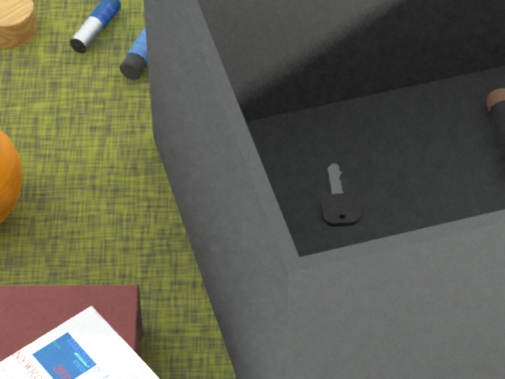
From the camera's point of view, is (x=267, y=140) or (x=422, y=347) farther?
(x=267, y=140)

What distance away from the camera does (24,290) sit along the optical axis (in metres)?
0.982

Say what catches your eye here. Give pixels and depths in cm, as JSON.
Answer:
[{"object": "battery", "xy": [94, 25], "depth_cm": 117.2}]

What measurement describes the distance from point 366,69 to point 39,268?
25.8cm

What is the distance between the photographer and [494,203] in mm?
1077

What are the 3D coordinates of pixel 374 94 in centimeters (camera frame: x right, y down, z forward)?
(8.4, -6.5, 114.1)

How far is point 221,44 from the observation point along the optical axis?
106.4 cm

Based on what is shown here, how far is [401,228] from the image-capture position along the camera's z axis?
1064 mm

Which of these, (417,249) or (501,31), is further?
(501,31)

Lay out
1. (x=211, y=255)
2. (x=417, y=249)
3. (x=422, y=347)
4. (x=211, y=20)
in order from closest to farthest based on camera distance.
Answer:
(x=417, y=249) → (x=422, y=347) → (x=211, y=255) → (x=211, y=20)

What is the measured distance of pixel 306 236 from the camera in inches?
41.72

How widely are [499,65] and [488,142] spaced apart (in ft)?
0.237

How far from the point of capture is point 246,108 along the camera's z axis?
3.659 ft

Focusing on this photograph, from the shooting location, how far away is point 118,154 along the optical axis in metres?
1.110

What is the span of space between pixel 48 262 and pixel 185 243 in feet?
0.287

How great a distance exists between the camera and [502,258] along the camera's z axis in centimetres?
80.7

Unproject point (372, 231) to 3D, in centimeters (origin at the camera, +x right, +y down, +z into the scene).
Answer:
(7.7, 2.7, 106.2)

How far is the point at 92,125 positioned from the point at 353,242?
202mm
